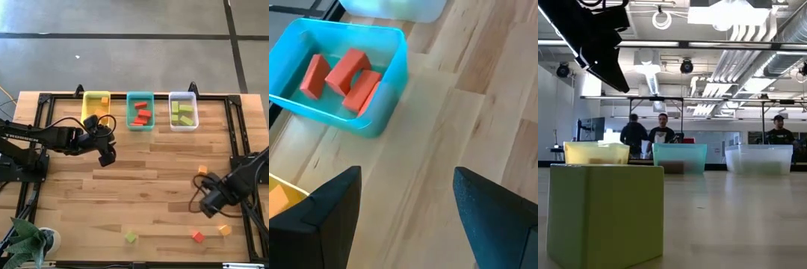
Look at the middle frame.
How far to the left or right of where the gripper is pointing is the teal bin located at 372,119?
Around 29 mm to the left.
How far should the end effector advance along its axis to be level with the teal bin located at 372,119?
Roughly 156 mm ahead of the tips.
